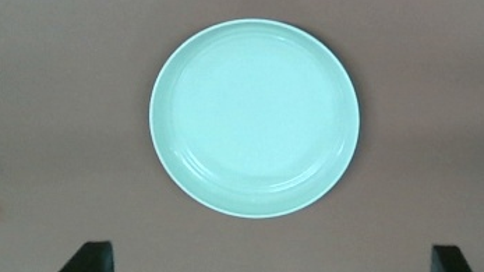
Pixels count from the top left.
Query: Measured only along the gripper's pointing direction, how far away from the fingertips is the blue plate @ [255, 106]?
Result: About 36.6 centimeters along the axis.
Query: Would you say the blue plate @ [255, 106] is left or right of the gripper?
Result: It's left for the blue plate @ [255, 106].
